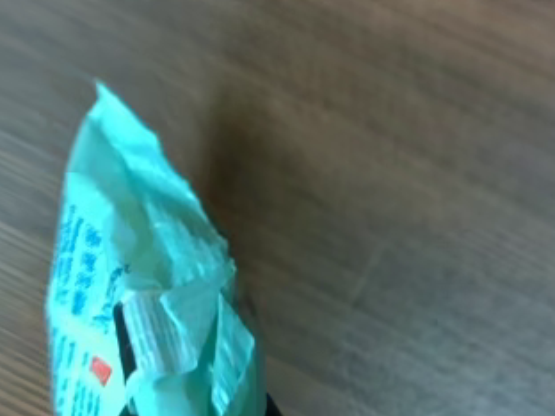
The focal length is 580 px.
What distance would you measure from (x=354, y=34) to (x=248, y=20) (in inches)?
0.83

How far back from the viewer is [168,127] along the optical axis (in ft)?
0.418

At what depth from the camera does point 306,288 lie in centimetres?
14.1

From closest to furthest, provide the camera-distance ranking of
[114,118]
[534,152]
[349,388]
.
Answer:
[114,118] → [534,152] → [349,388]

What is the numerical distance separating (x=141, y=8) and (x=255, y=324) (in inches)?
3.17

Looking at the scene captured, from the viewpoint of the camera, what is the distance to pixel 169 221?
89 millimetres

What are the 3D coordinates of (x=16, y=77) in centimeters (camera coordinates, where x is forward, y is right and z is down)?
(12.7, -6.0, -3.0)

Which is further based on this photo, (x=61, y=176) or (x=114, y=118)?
(x=61, y=176)

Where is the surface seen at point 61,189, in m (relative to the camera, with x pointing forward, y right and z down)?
(0.138, -0.054, -0.005)

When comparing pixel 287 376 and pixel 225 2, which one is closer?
pixel 225 2

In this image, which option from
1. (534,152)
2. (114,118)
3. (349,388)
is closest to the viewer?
(114,118)

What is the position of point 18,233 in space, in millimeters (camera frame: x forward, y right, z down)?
(146, -69, 7)

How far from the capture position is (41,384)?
0.170m

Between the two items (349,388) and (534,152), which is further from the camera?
(349,388)

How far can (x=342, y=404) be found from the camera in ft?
0.508

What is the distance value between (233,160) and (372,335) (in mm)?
55

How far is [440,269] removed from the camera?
0.134 meters

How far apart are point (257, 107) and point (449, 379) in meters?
0.081

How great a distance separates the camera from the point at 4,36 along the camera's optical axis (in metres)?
0.123

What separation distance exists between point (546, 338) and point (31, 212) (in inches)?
4.99

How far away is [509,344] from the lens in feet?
0.458

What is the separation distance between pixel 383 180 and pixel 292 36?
3.6 centimetres

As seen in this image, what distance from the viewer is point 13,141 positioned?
5.29 inches
